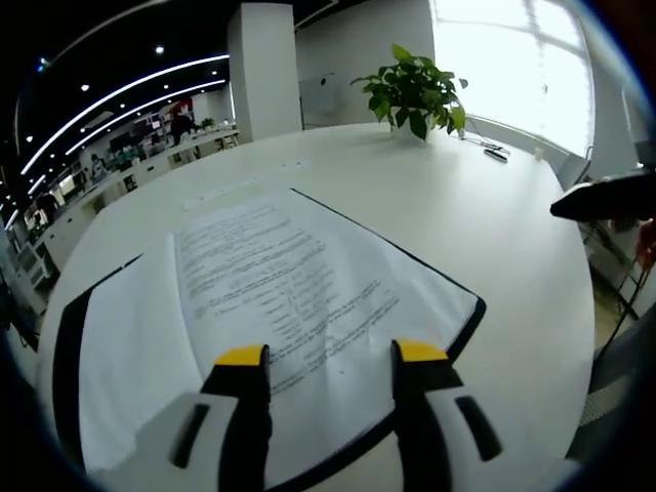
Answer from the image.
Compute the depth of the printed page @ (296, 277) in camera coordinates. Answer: 6.7 in.
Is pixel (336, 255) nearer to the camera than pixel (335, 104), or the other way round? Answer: Pixel (336, 255).
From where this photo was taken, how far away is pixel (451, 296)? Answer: 5.4 in.
